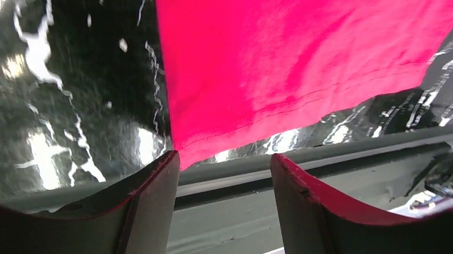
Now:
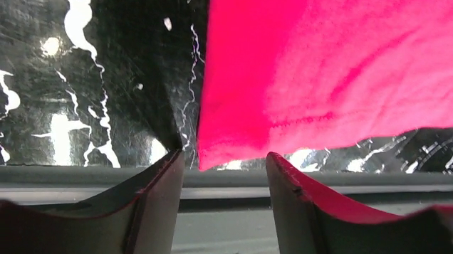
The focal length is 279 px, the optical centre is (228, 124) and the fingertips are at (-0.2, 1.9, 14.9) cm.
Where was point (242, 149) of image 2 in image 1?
[215, 143]
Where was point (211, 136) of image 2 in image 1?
[184, 137]
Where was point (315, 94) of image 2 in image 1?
[272, 84]
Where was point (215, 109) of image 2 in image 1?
[184, 113]
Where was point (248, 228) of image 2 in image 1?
[240, 213]
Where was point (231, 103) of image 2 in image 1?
[197, 105]
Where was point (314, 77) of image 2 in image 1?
[268, 68]
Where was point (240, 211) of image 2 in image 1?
[230, 199]
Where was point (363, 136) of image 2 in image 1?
[325, 113]
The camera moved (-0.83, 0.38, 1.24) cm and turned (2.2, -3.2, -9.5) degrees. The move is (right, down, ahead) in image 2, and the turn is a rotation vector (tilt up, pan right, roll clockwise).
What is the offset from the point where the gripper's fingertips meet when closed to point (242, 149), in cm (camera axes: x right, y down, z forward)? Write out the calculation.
In image 1: (215, 143)
Lens distortion: small
With the camera's turn undone = (215, 143) rotated by (-2.2, 3.2, 9.5) degrees = (227, 153)
Shift in x = 227 − 242 = -15 px
Pixels from centre = 227 − 228 = -1 px
Depth = (focal length × move right − pixels from centre × move ahead) ÷ shift = (279 × (-0.83) − (-1) × 1.24) ÷ (-15) = (-231.57 − (-1.24)) ÷ (-15) = -230.33 ÷ (-15) = 15.4 cm
Right of the camera = (x − centre x) × depth ÷ focal length = (242 − 228) × 15.4 ÷ 279 = 0.8 cm
Down from the camera = (y − centre y) × depth ÷ focal length = (149 − 124) × 15.4 ÷ 279 = 1.4 cm
From the fingertips = (right, down, depth) − fingertips = (0.8, 1.4, 15.4) − (-0.2, 1.9, 14.9) = (1.0, -0.5, 0.5) cm
Would the fingertips close on that exact spot? maybe
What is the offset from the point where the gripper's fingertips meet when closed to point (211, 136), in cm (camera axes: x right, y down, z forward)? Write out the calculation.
In image 1: (184, 137)
Lens distortion: small
With the camera's turn undone = (184, 137) rotated by (-2.2, 3.2, 9.5) degrees = (197, 141)
Shift in x = 197 − 211 = -14 px
Pixels from centre = 197 − 228 = -31 px
Depth = (focal length × move right − pixels from centre × move ahead) ÷ shift = (279 × (-0.83) − (-31) × 1.24) ÷ (-14) = (-231.57 − (-38.44)) ÷ (-14) = -193.13 ÷ (-14) = 13.8 cm
Right of the camera = (x − centre x) × depth ÷ focal length = (211 − 228) × 13.8 ÷ 279 = -0.8 cm
Down from the camera = (y − centre y) × depth ÷ focal length = (136 − 124) × 13.8 ÷ 279 = 0.6 cm
From the fingertips = (right, down, depth) − fingertips = (-0.8, 0.6, 13.8) − (-0.2, 1.9, 14.9) = (-0.6, -1.3, -1.1) cm
Would the fingertips close on that exact spot? maybe
